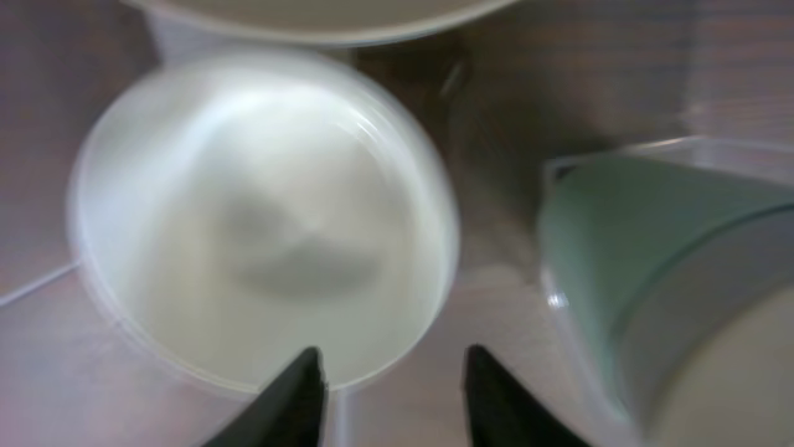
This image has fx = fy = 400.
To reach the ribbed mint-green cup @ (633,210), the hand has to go right.
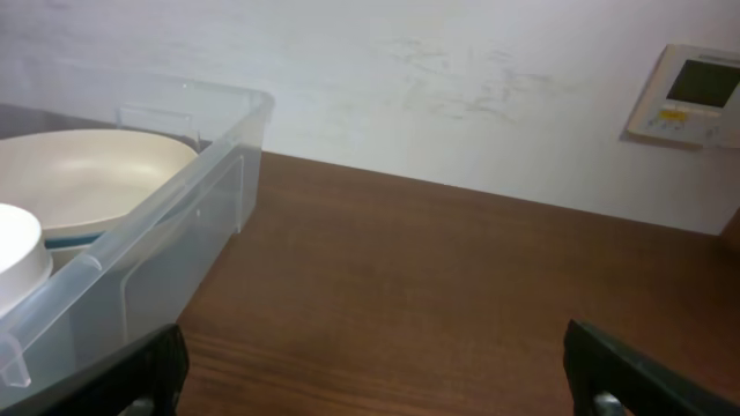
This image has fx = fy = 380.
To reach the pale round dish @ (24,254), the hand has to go left.
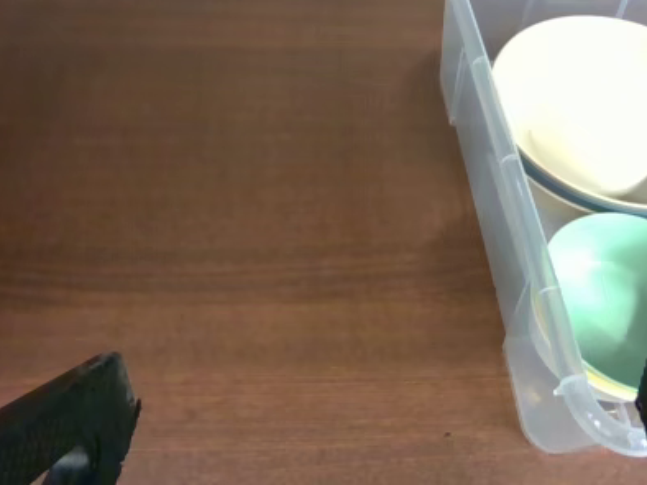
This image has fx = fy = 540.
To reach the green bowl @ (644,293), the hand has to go right.
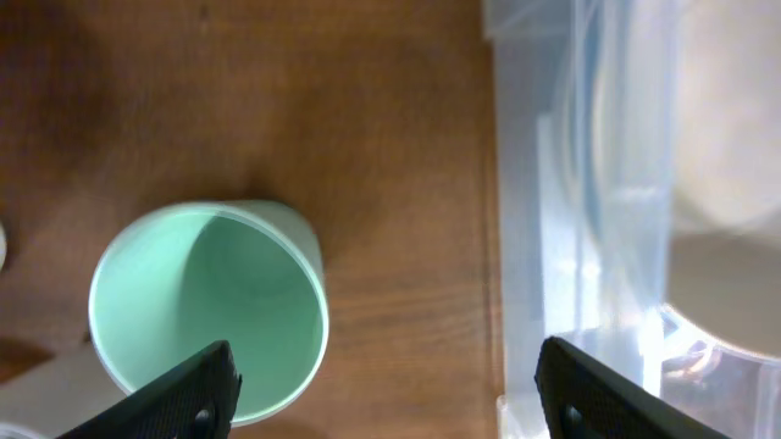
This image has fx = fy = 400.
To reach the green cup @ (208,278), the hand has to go left.
